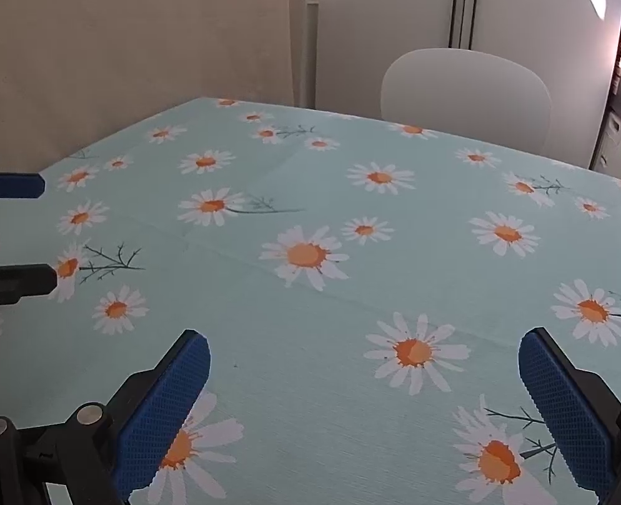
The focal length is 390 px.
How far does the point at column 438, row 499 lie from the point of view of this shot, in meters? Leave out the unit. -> 0.130
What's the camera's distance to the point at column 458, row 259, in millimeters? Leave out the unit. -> 257
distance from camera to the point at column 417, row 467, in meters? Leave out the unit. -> 0.144
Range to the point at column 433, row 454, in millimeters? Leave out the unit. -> 148
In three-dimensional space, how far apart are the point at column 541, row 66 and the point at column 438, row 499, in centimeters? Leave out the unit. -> 117.9
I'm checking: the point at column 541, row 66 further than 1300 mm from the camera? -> no
